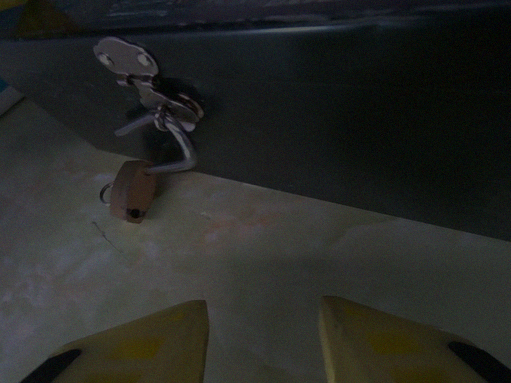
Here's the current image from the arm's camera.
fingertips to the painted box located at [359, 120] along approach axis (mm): 9
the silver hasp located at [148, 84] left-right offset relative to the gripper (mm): 35 left
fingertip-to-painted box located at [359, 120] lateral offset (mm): 24 right
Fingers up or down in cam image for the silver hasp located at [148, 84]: up
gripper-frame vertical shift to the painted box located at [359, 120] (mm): 56 up
